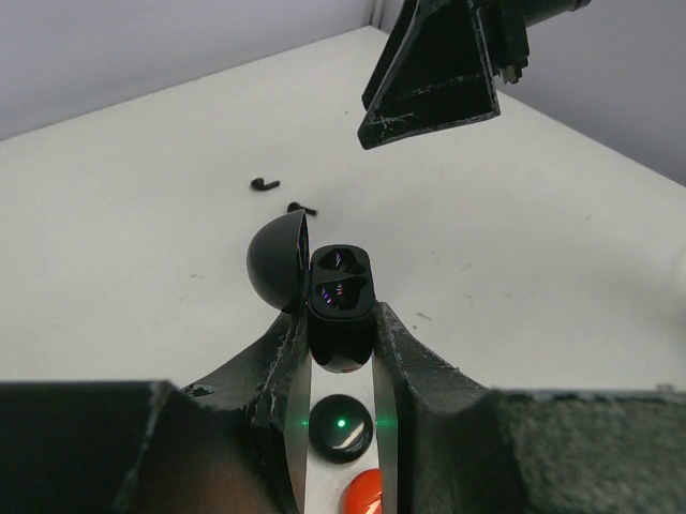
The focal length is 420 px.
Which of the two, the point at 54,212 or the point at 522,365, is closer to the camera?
the point at 522,365

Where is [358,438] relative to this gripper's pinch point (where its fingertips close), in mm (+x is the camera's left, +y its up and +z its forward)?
(-11, -107, 147)

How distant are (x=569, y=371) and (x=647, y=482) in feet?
1.330

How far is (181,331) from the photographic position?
1.146 feet

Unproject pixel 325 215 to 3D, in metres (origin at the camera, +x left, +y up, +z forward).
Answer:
(0.020, 0.050, 0.462)

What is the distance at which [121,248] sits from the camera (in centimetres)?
39.3

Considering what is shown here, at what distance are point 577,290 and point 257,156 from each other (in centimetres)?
39.3

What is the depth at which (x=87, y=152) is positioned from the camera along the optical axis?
47.1 cm

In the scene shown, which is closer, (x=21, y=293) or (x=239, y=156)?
(x=21, y=293)

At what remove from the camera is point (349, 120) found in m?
0.593

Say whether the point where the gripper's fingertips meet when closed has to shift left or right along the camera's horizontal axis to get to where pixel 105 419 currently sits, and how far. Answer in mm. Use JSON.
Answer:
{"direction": "left", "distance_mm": 19}

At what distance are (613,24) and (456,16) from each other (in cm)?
57.9

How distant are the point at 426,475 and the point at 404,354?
0.140 feet

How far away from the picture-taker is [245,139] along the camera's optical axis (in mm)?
529

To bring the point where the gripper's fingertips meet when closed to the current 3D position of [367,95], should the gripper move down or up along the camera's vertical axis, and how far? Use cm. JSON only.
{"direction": "up", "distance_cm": 14.0}

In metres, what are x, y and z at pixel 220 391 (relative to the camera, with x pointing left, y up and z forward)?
(0.021, -0.022, 0.072)

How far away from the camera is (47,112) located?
50.5 cm

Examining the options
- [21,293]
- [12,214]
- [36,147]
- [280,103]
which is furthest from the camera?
[280,103]

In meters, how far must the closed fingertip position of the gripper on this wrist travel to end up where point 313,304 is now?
0.027

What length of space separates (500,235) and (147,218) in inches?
15.14

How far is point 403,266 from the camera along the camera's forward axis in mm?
433

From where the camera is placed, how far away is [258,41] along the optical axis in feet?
2.218

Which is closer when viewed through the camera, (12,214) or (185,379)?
(185,379)

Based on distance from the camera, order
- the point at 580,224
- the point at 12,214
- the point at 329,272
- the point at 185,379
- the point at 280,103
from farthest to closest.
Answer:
the point at 280,103 > the point at 580,224 > the point at 12,214 > the point at 185,379 > the point at 329,272

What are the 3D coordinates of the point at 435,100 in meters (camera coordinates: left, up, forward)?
(-0.050, 0.088, 0.229)

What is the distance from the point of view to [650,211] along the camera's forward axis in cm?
56.2

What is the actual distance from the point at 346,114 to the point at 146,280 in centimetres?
37.1
